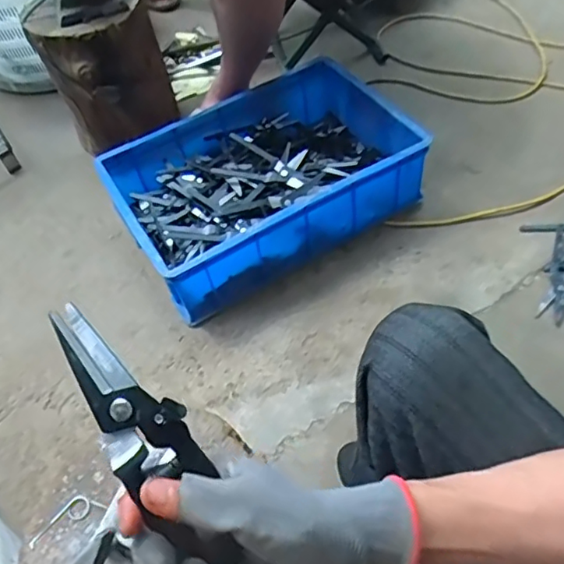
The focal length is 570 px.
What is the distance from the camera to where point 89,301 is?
3.388 feet

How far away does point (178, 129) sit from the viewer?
3.551 ft

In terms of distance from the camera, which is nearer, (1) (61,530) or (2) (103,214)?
(1) (61,530)

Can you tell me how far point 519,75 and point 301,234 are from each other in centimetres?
66.9

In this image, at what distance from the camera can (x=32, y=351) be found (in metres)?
1.000

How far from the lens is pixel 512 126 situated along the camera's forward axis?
1181mm

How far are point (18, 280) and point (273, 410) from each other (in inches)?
24.07

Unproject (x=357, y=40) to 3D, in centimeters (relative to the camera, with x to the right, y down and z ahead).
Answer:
(17.9, -57.5, 135.3)

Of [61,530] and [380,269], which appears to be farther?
[380,269]

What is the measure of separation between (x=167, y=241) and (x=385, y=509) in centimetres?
76.0

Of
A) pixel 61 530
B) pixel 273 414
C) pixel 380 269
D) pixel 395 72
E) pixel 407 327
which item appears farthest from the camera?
pixel 395 72

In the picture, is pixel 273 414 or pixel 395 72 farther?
pixel 395 72

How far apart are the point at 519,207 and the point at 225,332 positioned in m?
0.595

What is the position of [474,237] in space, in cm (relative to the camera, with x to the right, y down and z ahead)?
(34.3, -7.8, 101.4)

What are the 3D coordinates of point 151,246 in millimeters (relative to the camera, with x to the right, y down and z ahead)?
(-208, -56, 907)

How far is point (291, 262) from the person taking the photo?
3.306 feet

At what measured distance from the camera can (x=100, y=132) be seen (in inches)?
48.00

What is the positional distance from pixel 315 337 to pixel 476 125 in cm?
63.3

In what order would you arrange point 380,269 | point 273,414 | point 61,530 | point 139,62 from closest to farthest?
point 61,530, point 273,414, point 380,269, point 139,62

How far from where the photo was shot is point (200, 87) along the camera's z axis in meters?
1.386

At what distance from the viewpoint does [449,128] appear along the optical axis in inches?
50.22

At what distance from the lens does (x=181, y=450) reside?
12.49 inches

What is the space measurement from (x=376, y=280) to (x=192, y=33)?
0.938m
